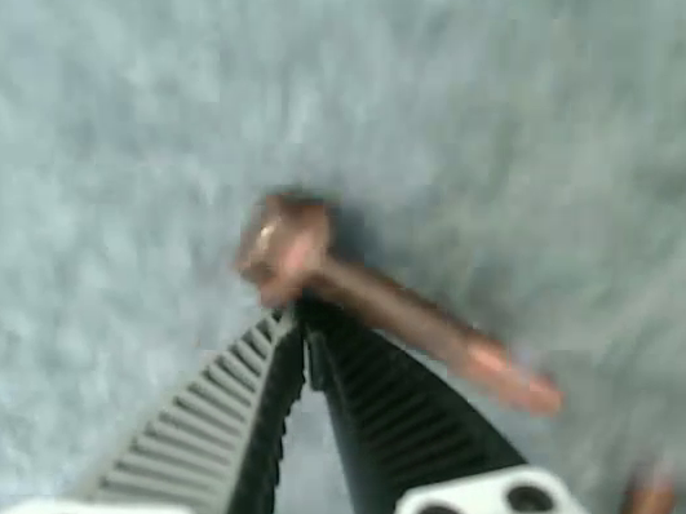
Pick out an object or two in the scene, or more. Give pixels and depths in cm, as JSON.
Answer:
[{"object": "bolt", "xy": [390, 311], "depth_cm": 11.5}]

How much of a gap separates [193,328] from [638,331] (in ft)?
0.31

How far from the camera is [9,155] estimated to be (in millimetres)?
114

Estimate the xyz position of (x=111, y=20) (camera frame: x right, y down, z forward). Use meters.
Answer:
(-0.040, -0.042, 0.104)

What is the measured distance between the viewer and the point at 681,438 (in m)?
0.13

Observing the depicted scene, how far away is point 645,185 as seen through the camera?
4.33 inches

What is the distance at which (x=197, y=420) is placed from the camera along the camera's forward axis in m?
0.09

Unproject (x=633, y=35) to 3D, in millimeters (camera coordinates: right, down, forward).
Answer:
(51, -39, 100)

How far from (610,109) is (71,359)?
12.2cm

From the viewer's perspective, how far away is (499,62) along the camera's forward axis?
0.337 feet

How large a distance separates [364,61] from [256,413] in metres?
0.06

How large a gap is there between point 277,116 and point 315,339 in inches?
1.70

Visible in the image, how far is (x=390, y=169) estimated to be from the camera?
11.1 cm

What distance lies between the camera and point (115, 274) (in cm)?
12.2

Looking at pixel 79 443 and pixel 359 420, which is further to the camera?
pixel 79 443

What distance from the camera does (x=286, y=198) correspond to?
4.48 inches

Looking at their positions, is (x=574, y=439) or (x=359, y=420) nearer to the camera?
(x=359, y=420)
